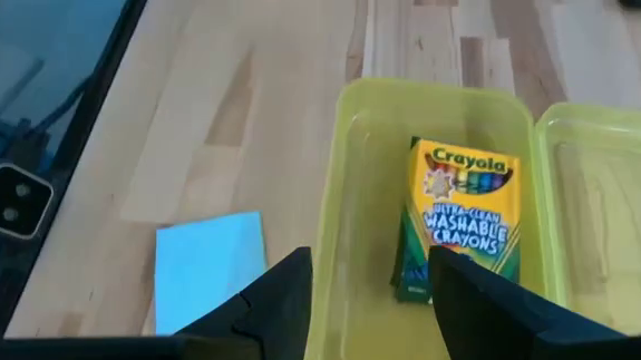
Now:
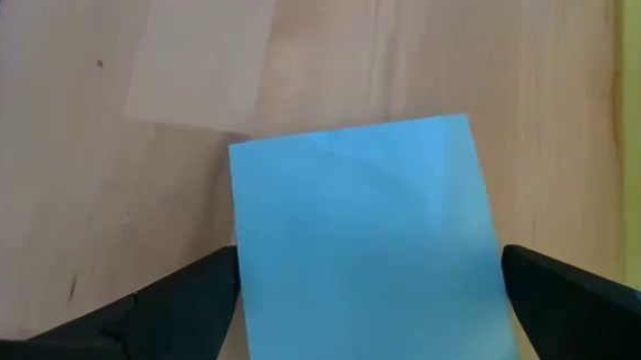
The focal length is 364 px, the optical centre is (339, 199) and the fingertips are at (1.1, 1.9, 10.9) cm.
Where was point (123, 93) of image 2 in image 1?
[121, 208]
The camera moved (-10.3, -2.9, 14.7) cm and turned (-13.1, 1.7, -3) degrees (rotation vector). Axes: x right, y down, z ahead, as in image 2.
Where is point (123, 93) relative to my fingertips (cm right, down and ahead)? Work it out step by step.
In image 1: (121, 208)
Lens distortion: small, but the parallax is too slight for a reliable depth
Depth ≈ 12.0 cm
Right of the camera = (x - centre x) · depth / focal length = (123 - 339) · 12.0 / 364 = -7.1 cm
Down from the camera = (y - centre y) · depth / focal length = (93 - 199) · 12.0 / 364 = -3.5 cm
From the fingertips = (right, down, depth) - fingertips = (-7.1, -3.5, 12.0) - (1.1, 1.9, 10.9) = (-8.2, -5.4, 1.1) cm
Between the fingers? no
